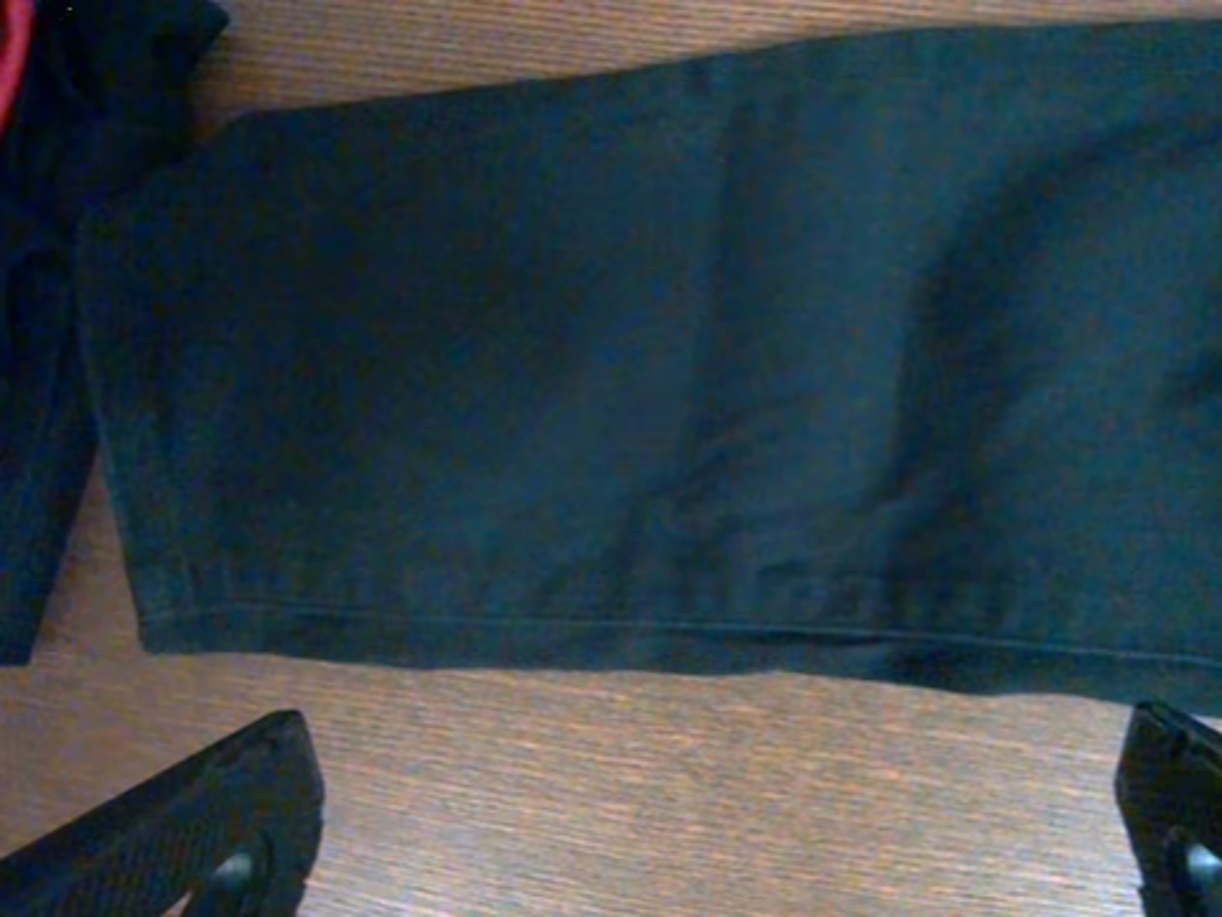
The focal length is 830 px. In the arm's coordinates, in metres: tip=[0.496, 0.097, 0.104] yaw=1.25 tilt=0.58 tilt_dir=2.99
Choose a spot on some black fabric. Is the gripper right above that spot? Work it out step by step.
Black fabric: at (1, 429)
Where the gripper would land: (766, 652)
Offset right in the picture ~ -0.188 m
Offset up in the picture ~ 0.052 m
Picture right, in the arm's axes = (cos(yaw), sin(yaw)) = (cos(1.25), sin(1.25)) = (0.315, 0.949)
Picture up, in the arm's axes = (-sin(yaw), cos(yaw)) = (-0.949, 0.315)
Move = offset right * picture right + offset up * picture up = -0.188 * (0.315, 0.949) + 0.052 * (-0.949, 0.315) = (-0.109, -0.162) m
Target = tip + move = (0.496, 0.097) + (-0.109, -0.162) = (0.387, -0.065) m
Distance to move = sqrt((-0.109)**2 + (-0.162)**2) = 0.195 m
Lined up (within 0.02 m)? 0.195 >= 0.02, so no
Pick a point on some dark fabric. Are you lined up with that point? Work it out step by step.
Dark fabric: at (922, 357)
Where the gripper would land: (766, 652)
Offset right in the picture ~ 0.038 m
Offset up in the picture ~ 0.070 m
Picture right, in the arm's axes = (cos(yaw), sin(yaw)) = (cos(1.25), sin(1.25)) = (0.315, 0.949)
Picture up, in the arm's axes = (-sin(yaw), cos(yaw)) = (-0.949, 0.315)
Move = offset right * picture right + offset up * picture up = 0.038 * (0.315, 0.949) + 0.070 * (-0.949, 0.315) = (-0.054, 0.058) m
Target = tip + move = (0.496, 0.097) + (-0.054, 0.058) = (0.442, 0.155) m
Distance to move = sqrt((-0.054)**2 + 0.058**2) = 0.079 m
Lined up (within 0.02 m)? 0.079 >= 0.02, so no
